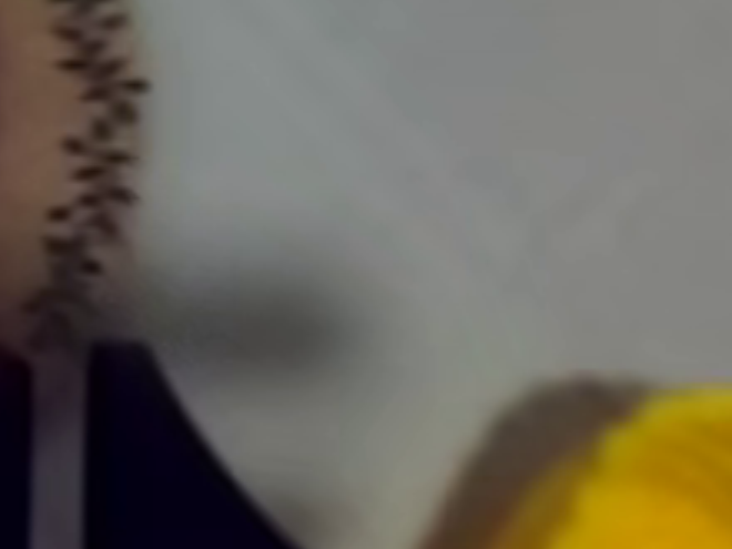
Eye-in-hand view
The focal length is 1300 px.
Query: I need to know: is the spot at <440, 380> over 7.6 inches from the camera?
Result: yes
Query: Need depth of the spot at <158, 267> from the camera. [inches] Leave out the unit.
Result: 15.5
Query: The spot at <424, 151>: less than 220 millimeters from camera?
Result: no
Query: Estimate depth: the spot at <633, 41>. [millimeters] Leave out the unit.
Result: 462
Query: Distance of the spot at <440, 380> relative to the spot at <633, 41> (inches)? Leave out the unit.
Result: 5.8
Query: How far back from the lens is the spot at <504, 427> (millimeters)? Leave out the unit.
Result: 416
